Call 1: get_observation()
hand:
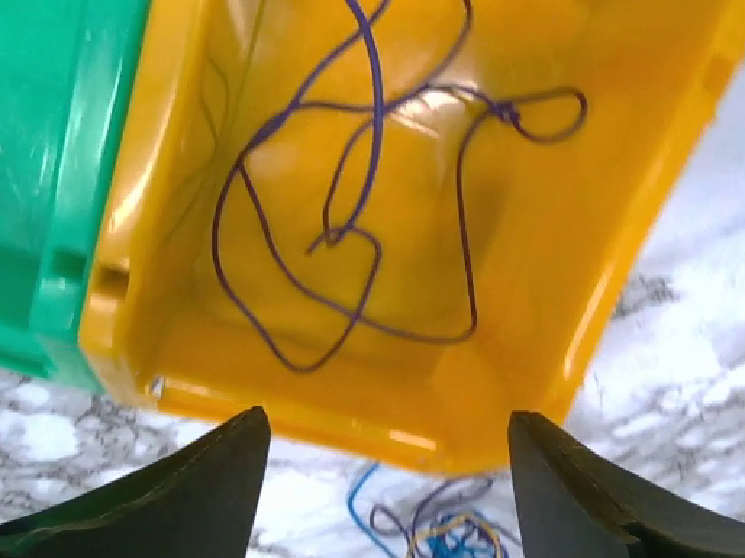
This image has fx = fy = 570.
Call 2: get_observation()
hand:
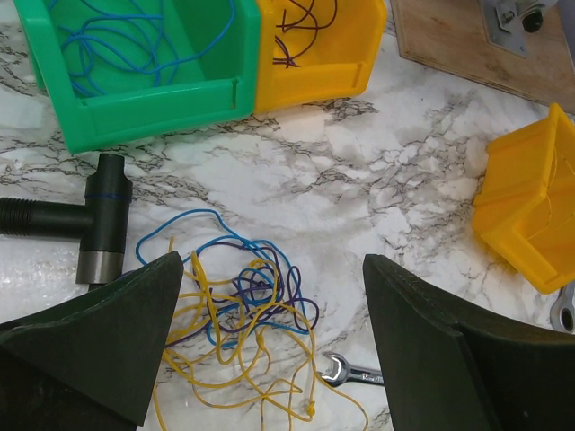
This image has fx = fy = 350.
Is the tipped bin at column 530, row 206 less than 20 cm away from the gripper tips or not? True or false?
False.
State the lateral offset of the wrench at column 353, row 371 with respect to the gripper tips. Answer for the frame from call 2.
Right: 5.7 cm.
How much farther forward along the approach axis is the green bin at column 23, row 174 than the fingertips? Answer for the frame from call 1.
~7.7 cm.
